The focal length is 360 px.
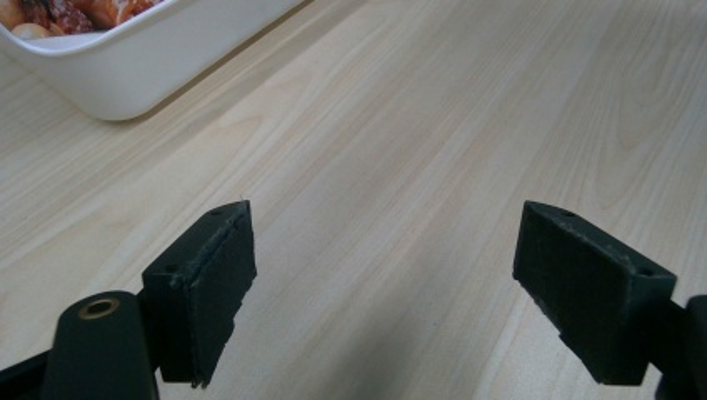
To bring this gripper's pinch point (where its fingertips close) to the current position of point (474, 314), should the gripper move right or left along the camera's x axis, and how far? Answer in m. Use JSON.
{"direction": "right", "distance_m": 0.039}

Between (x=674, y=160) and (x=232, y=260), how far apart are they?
0.221 m

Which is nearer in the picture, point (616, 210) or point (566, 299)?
point (566, 299)

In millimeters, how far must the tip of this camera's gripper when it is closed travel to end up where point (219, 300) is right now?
55

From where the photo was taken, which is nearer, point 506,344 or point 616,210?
point 506,344

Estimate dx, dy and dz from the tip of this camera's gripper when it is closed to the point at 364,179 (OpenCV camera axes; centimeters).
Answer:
(-0.4, -1.8, 6.4)

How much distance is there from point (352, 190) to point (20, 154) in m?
0.168

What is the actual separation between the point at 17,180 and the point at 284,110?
133 mm

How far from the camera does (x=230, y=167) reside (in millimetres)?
179

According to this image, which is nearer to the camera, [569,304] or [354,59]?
[569,304]

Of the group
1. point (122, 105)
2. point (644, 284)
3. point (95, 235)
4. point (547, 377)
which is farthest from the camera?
point (122, 105)

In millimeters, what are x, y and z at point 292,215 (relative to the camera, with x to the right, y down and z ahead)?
(-28, 7, 167)

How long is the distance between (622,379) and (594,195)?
13.1 centimetres

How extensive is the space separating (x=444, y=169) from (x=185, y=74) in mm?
147

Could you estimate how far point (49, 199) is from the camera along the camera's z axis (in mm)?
168

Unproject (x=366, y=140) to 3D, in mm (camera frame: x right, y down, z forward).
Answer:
(6, -31, 189)

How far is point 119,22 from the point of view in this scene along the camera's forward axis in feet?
0.705

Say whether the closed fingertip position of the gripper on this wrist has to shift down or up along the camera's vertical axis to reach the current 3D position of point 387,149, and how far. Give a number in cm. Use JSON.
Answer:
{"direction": "up", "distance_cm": 3.4}

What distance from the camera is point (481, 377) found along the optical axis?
0.441ft

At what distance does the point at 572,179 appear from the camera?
0.179 metres

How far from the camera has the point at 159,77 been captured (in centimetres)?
18.5

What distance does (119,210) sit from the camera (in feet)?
0.545

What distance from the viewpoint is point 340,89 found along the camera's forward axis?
207mm

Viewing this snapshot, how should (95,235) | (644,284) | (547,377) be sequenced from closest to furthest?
(644,284)
(547,377)
(95,235)

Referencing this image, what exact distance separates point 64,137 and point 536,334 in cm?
24.3

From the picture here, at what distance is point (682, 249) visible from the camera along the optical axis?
0.529 ft

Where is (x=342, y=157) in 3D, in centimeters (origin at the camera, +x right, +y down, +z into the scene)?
(-0.6, -2.2, 18.3)
